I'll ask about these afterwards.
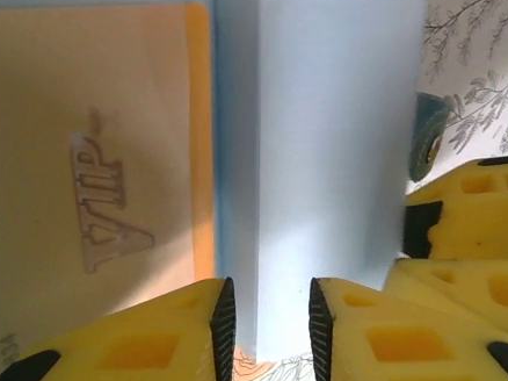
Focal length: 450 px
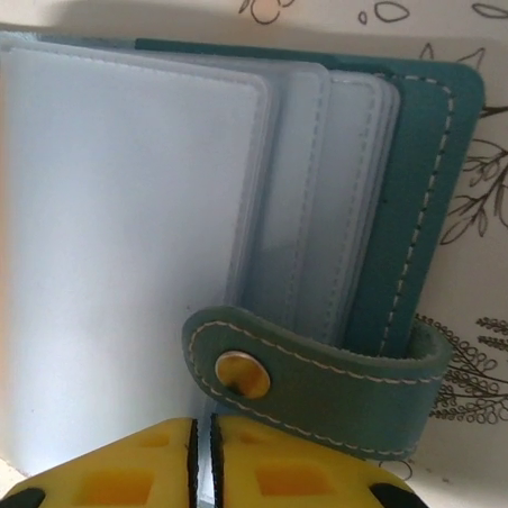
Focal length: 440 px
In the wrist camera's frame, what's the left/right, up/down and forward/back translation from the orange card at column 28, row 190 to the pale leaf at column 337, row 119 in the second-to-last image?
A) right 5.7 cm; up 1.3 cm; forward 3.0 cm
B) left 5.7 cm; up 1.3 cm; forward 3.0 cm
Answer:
A
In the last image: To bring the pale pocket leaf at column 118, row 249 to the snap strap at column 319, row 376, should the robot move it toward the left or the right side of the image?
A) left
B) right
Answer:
B
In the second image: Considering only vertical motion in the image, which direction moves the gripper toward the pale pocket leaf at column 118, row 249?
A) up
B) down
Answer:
A
